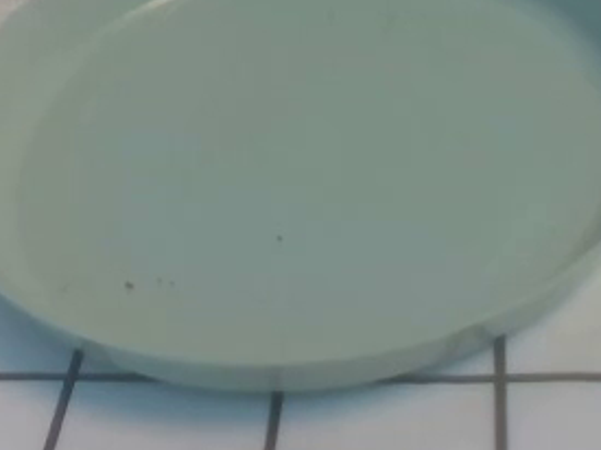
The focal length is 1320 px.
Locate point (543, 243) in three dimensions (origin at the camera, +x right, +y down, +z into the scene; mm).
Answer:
(58, 4, 316)

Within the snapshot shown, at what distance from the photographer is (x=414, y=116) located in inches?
14.05

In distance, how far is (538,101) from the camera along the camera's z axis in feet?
1.16

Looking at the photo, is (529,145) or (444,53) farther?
(444,53)

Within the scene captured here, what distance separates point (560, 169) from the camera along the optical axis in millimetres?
335

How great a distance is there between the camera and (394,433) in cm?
28.4

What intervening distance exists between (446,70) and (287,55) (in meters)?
0.05

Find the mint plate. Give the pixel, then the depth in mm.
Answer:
(307, 138), 355 mm

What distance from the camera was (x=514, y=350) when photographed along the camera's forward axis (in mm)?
297

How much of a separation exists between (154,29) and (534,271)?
0.15 meters

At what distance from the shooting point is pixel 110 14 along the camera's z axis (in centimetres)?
39.6

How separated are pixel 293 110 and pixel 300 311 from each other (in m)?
0.07

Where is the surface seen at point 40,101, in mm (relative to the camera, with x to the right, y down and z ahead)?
(-74, -35, 375)

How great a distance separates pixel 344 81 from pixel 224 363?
11.8 centimetres

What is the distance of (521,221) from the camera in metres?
0.32

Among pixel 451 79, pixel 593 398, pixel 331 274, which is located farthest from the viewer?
pixel 451 79

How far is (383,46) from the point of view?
1.250ft

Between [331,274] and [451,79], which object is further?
[451,79]
